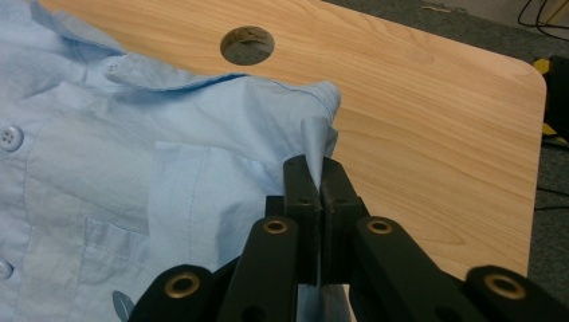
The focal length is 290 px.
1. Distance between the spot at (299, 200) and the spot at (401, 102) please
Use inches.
They're about 7.4 in apart.
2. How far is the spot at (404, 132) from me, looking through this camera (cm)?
That's 22.3 cm.
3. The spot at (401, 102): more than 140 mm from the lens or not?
Yes
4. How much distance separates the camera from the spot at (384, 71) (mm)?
Somewhere near 249 mm.
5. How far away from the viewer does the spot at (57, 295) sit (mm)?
Roughly 141 mm.
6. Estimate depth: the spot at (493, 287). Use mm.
That's 55 mm.
